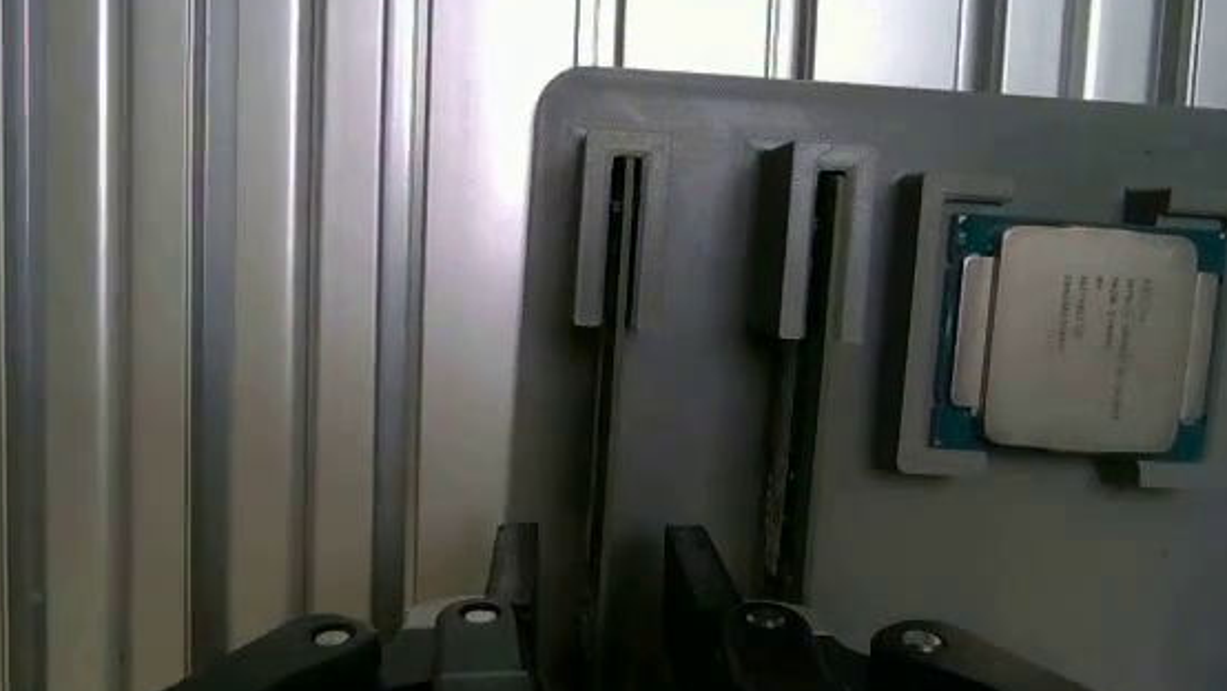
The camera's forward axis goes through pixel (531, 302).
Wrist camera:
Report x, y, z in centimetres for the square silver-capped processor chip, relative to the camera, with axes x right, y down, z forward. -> (10.5, 0.2, 16.1)
